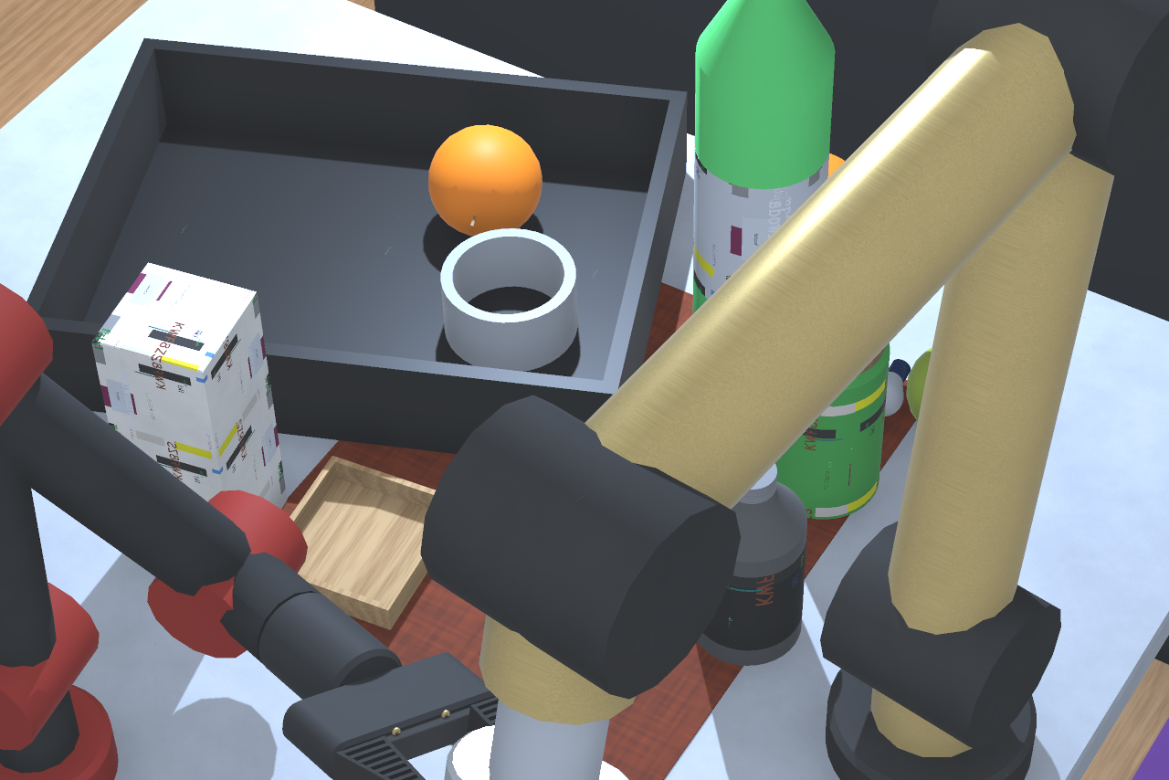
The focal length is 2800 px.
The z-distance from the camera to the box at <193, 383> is 166 centimetres.
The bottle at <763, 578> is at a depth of 167 centimetres.
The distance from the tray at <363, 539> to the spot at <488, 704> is 27 centimetres.
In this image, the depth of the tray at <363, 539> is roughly 180 centimetres.
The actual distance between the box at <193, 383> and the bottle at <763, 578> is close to 36 centimetres.
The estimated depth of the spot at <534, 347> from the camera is 189 centimetres.
